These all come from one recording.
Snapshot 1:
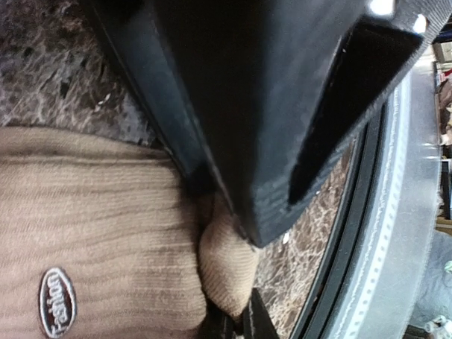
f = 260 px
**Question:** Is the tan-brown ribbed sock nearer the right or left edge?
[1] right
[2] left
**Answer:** 2

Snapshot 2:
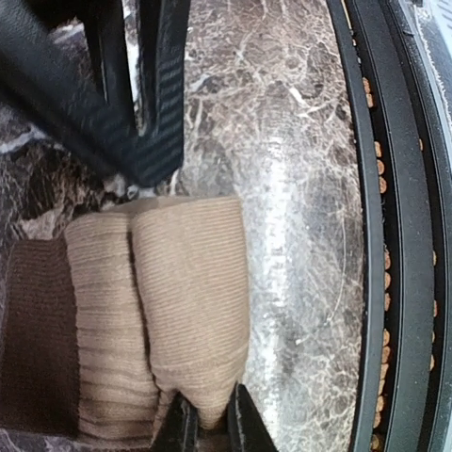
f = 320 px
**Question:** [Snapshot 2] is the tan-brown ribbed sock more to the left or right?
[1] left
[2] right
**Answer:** 1

